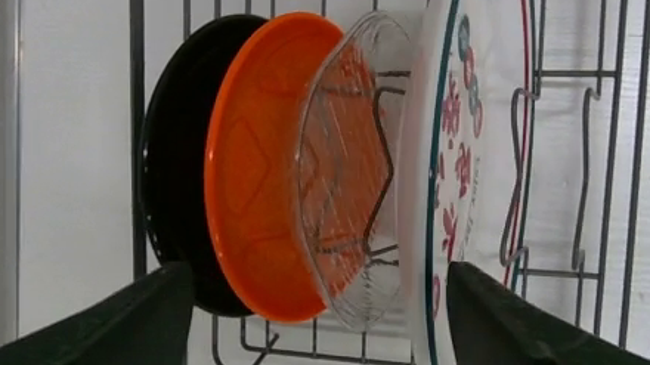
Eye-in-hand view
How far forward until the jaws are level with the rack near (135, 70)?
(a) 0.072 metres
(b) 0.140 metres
b

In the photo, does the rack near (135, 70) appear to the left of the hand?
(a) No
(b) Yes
b

